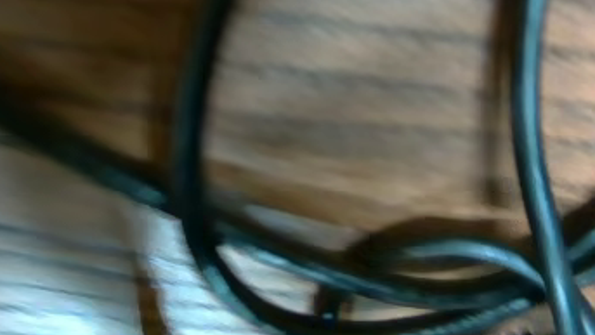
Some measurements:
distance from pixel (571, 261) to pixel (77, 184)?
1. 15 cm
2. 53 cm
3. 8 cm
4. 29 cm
3
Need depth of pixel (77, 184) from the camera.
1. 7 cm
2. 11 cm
1
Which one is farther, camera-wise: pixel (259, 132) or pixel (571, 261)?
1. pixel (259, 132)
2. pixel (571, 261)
2
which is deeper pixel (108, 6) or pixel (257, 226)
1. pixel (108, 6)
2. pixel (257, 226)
2
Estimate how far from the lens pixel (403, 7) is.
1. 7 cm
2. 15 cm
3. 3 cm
1
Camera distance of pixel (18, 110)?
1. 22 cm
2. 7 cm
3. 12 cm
2
